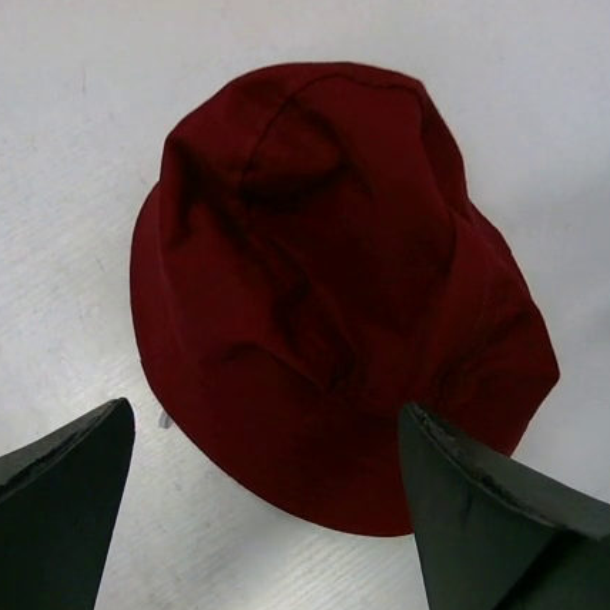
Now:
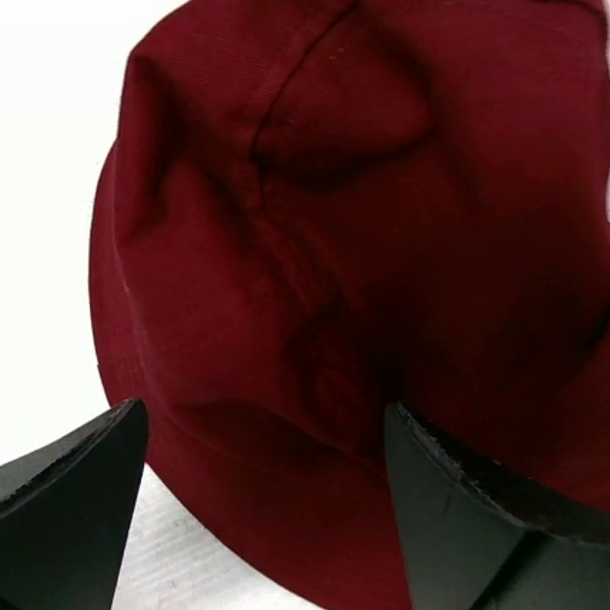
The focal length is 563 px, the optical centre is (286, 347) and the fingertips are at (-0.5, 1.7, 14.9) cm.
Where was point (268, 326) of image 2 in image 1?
[262, 295]
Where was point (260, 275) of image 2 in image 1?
[254, 264]
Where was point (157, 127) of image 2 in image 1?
[185, 180]
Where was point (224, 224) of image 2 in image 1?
[229, 235]
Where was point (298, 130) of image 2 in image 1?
[267, 172]
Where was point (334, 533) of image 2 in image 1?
[326, 465]
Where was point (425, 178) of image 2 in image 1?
[345, 198]
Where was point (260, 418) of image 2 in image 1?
[262, 362]
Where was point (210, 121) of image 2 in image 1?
[217, 174]
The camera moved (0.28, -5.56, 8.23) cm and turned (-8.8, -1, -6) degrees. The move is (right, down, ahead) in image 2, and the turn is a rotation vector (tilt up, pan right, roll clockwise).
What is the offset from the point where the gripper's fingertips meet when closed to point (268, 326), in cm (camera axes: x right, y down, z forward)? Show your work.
Same point in image 1: (262, 295)
Lens distortion: small
Without the rotation = (262, 295) rotated by (8.8, 1, 6) degrees = (282, 204)
Parallax in y = 204 - 326 = -122 px
Pixels from centre = 204 - 347 = -143 px
Depth = (focal length * move down - pixels from centre * move ahead) / parallax = (563 * (-5.56) - (-143) * 8.23) / (-122) = (-3130.28 - (-1176.89)) / (-122) = -1953.39 / (-122) = 16.0 cm
Right of the camera = (x - centre x) * depth / focal length = (268 - 286) * 16.0 / 563 = -0.5 cm
Down from the camera = (y - centre y) * depth / focal length = (326 - 347) * 16.0 / 563 = -0.6 cm
Offset = (right, down, depth) - fingertips = (-0.5, -0.6, 16.0) - (-0.5, 1.7, 14.9) = (0.0, -2.3, 1.1) cm
Is that point where the fingertips would close? no
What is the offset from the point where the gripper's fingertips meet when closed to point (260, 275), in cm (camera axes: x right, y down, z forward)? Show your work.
Same point in image 1: (254, 264)
Lens distortion: small
Without the rotation = (254, 264) rotated by (8.8, 1, 6) degrees = (277, 171)
Parallax in y = 171 - 275 = -104 px
Pixels from centre = 171 - 347 = -176 px
Depth = (focal length * move down - pixels from centre * move ahead) / parallax = (563 * (-5.56) - (-176) * 8.23) / (-104) = (-3130.28 - (-1448.48)) / (-104) = -1681.8 / (-104) = 16.2 cm
Right of the camera = (x - centre x) * depth / focal length = (260 - 286) * 16.2 / 563 = -0.7 cm
Down from the camera = (y - centre y) * depth / focal length = (275 - 347) * 16.2 / 563 = -2.1 cm
Offset = (right, down, depth) - fingertips = (-0.7, -2.1, 16.2) - (-0.5, 1.7, 14.9) = (-0.2, -3.8, 1.3) cm
Is that point where the fingertips would close? no
